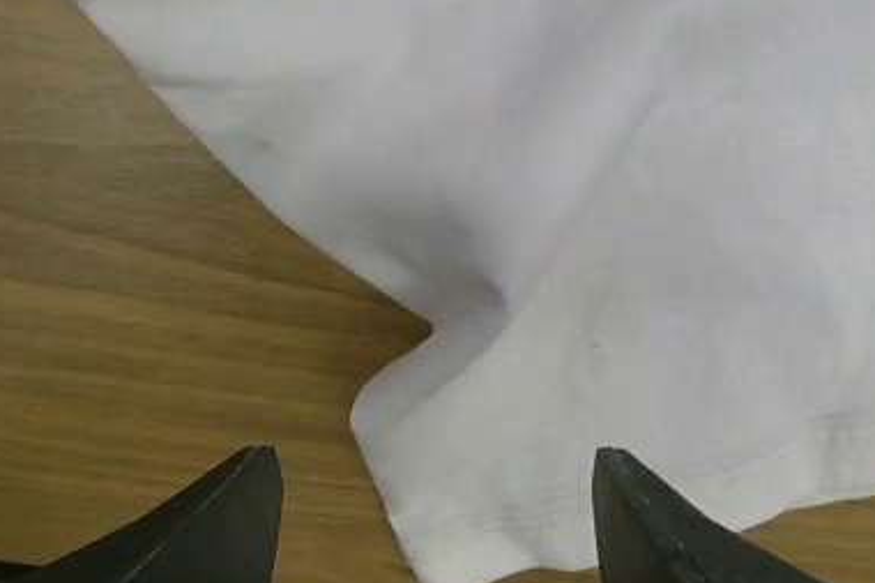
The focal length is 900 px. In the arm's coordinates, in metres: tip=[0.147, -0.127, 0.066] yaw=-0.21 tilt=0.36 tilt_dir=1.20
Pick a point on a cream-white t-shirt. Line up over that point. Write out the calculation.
Cream-white t-shirt: pixel (758, 127)
Where the gripper would land: (428, 351)
Offset right in the image ≈ 0.067 m
Offset up in the image ≈ 0.041 m
Image right, in the arm's axes = (cos(yaw), sin(yaw)) = (cos(-0.21), sin(-0.21)) = (0.978, -0.208)
Image up, in the arm's axes = (-sin(yaw), cos(yaw)) = (0.208, 0.978)
Move = offset right · image right + offset up · image up = 0.067 · (0.978, -0.208) + 0.041 · (0.208, 0.978) = (0.074, 0.026) m
Goal = tip + move = (0.147, -0.127) + (0.074, 0.026) = (0.221, -0.101) m
Length of the move = √(0.074² + 0.026²) = 0.078 m
Lined up before the move (within 0.02 m)? 0.078 ≥ 0.02, so no
